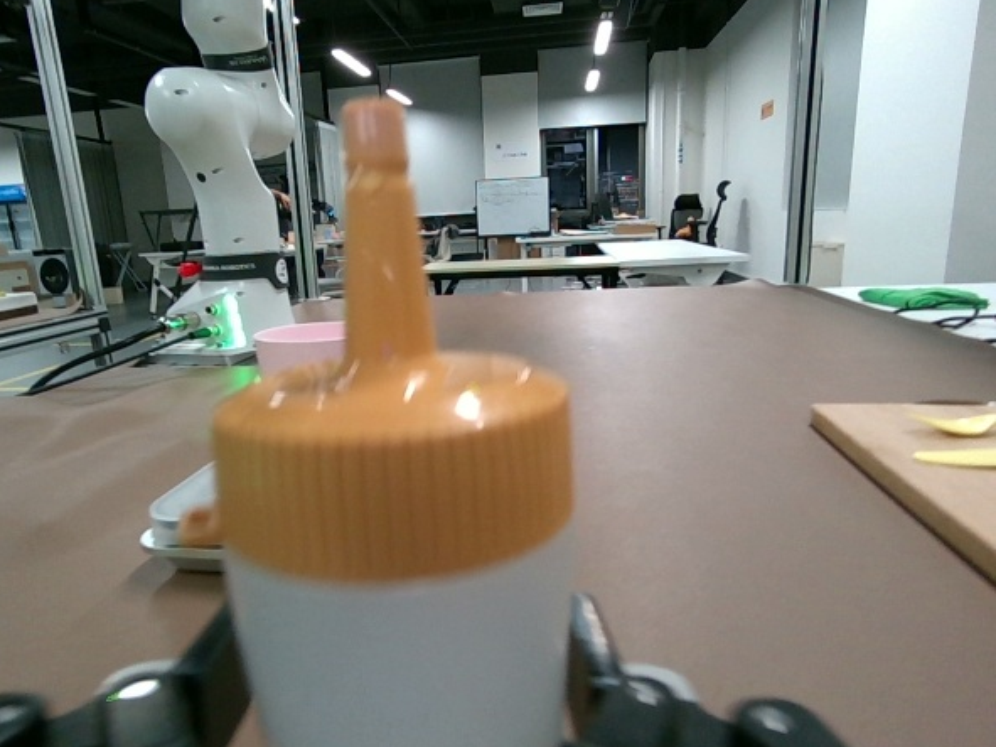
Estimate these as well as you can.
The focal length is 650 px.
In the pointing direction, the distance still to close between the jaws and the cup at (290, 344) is 0.199 m.
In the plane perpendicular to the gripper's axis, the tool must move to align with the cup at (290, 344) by 0.080 m to the left and 0.057 m up.
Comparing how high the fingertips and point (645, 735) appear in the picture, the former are higher.
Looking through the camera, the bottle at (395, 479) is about 0.101 m away.
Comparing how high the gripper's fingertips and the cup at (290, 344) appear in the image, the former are lower.
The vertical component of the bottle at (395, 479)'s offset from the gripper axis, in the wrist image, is 0.052 m up.
